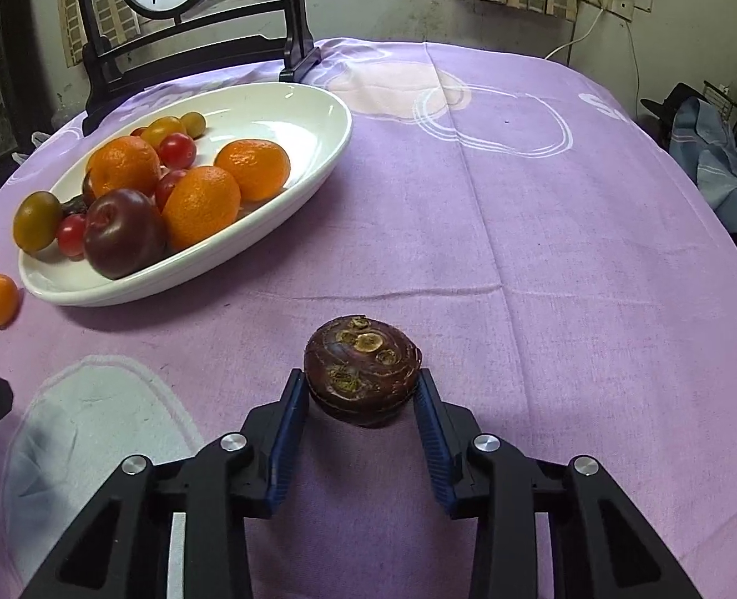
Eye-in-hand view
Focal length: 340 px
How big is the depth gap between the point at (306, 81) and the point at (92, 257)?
Approx. 0.228 meters
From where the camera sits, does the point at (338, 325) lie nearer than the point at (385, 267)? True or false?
True
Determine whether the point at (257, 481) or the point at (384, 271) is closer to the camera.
The point at (257, 481)
